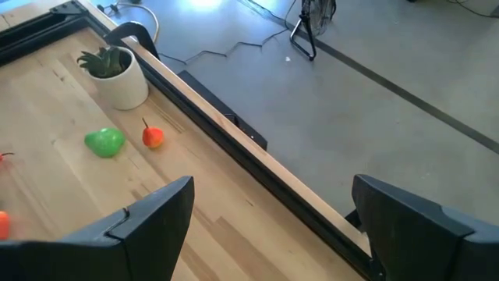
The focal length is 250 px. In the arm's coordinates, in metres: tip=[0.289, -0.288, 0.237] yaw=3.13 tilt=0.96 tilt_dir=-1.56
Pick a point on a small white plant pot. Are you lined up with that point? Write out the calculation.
Small white plant pot: pixel (123, 90)
Where the gripper would land if lowered straight down: (268, 268)
Gap right in the image ≈ -0.225 m
Gap up in the image ≈ 0.245 m
Image right, in the arm's axes = (cos(yaw), sin(yaw)) = (cos(3.13), sin(3.13)) = (-1.000, 0.012)
Image up, in the arm's axes = (-sin(yaw), cos(yaw)) = (-0.012, -1.000)
Move = gap right × image right + gap up × image up = -0.225 × (-1.000, 0.012) + 0.245 × (-0.012, -1.000) = (0.222, -0.248) m
Goal = tip + move = (0.289, -0.288) + (0.222, -0.248) = (0.511, -0.536) m
Distance to move = √(0.222² + (-0.248)²) = 0.333 m
Lined up (within 0.02 m)? 0.333 ≥ 0.02, so no
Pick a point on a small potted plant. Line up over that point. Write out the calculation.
Small potted plant: pixel (111, 66)
Where the gripper would land if lowered straight down: (268, 268)
Gap right in the image ≈ -0.237 m
Gap up in the image ≈ 0.268 m
Image right, in the arm's axes = (cos(yaw), sin(yaw)) = (cos(3.13), sin(3.13)) = (-1.000, 0.012)
Image up, in the arm's axes = (-sin(yaw), cos(yaw)) = (-0.012, -1.000)
Move = gap right × image right + gap up × image up = -0.237 × (-1.000, 0.012) + 0.268 × (-0.012, -1.000) = (0.234, -0.271) m
Goal = tip + move = (0.289, -0.288) + (0.234, -0.271) = (0.523, -0.559) m
Distance to move = √(0.234² + (-0.271)²) = 0.358 m
Lined up before the move (within 0.02 m)? 0.358 ≥ 0.02, so no
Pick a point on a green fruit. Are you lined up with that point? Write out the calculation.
Green fruit: pixel (104, 141)
Where the gripper would land if lowered straight down: (268, 268)
Gap right in the image ≈ -0.243 m
Gap up in the image ≈ 0.167 m
Image right, in the arm's axes = (cos(yaw), sin(yaw)) = (cos(3.13), sin(3.13)) = (-1.000, 0.012)
Image up, in the arm's axes = (-sin(yaw), cos(yaw)) = (-0.012, -1.000)
Move = gap right × image right + gap up × image up = -0.243 × (-1.000, 0.012) + 0.167 × (-0.012, -1.000) = (0.241, -0.170) m
Goal = tip + move = (0.289, -0.288) + (0.241, -0.170) = (0.530, -0.458) m
Distance to move = √(0.241² + (-0.170)²) = 0.295 m
Lined up (within 0.02 m)? 0.295 ≥ 0.02, so no
